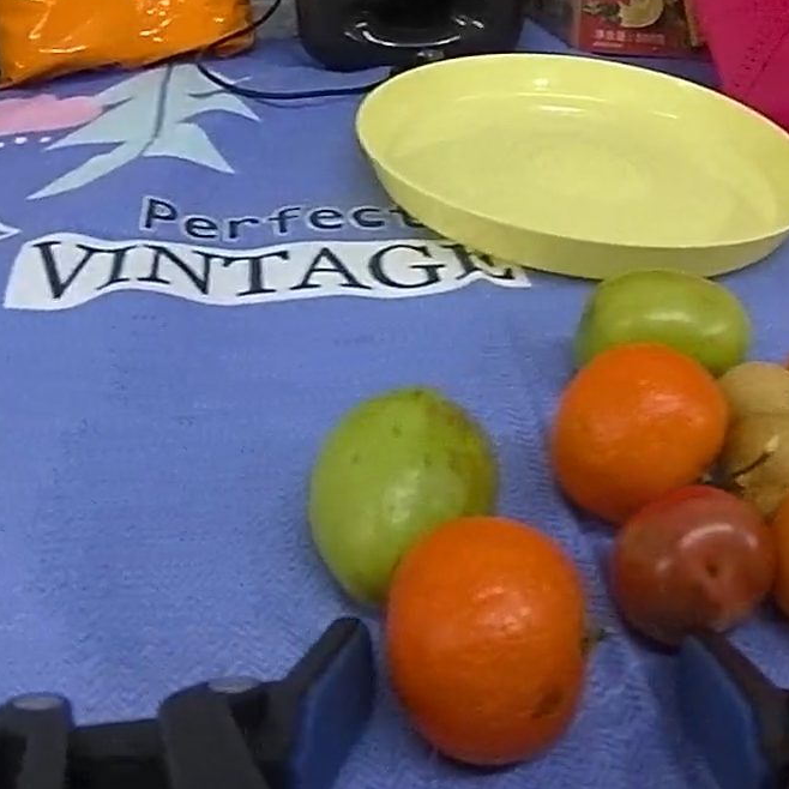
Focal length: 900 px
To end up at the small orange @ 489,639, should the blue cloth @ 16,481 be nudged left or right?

right

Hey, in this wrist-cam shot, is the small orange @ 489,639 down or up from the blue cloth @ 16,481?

down

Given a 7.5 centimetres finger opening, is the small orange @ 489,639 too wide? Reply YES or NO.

NO

